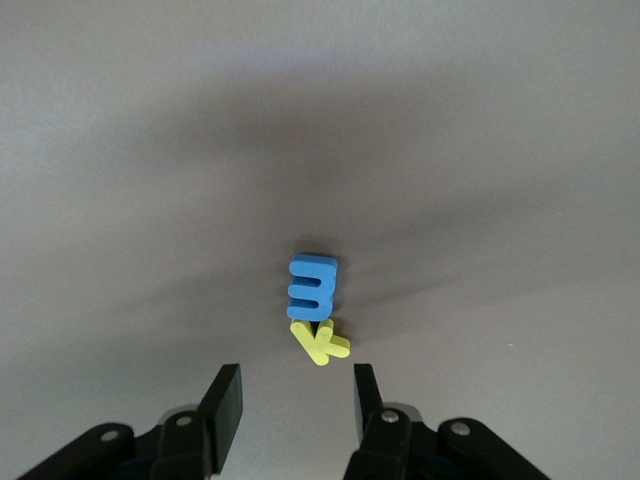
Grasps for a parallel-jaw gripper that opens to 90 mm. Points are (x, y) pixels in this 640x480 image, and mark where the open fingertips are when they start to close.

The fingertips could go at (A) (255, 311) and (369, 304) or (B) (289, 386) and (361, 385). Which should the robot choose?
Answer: A

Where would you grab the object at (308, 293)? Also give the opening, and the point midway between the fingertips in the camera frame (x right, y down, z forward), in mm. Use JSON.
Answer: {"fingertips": [[270, 313], [355, 307]], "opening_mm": 48, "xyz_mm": [-6, 39, 217]}

